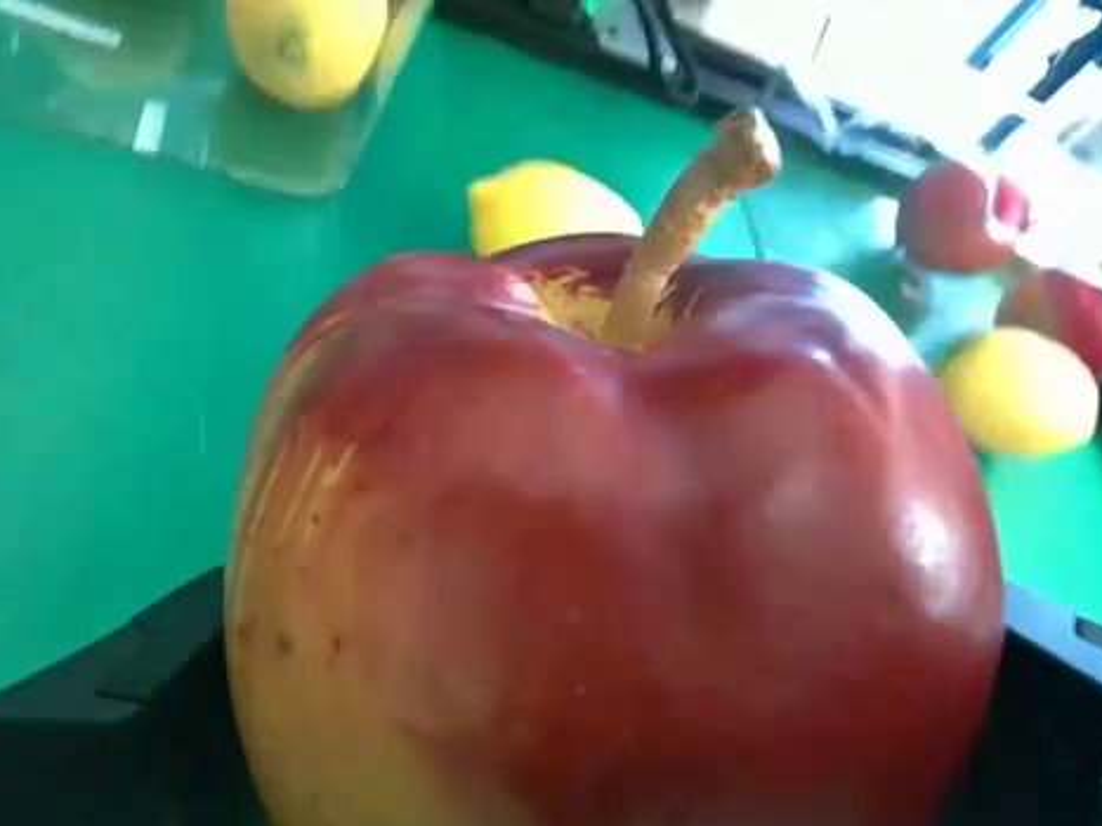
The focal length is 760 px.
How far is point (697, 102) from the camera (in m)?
0.446
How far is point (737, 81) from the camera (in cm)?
46.8
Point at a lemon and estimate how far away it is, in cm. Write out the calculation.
Location: (539, 201)
Opposite edges: (470, 212), (617, 193)
Span in pixels = √((617 − 470)² + (212 − 193)²) = 148 px
Physical span ≈ 5.5 cm
Depth = focal length × physical span ÷ span in pixels = 760 × 5.5 ÷ 148 = 28.2 cm
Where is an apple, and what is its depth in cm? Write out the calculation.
Location: (963, 208)
Opposite edges: (963, 164), (963, 272)
Span in pixels = 272 − 164 = 108 px
Physical span ≈ 5.8 cm
Depth = focal length × physical span ÷ span in pixels = 760 × 5.8 ÷ 108 = 40.8 cm
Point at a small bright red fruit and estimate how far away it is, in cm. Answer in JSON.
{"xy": [1053, 305], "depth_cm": 40.1}
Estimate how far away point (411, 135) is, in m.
0.328
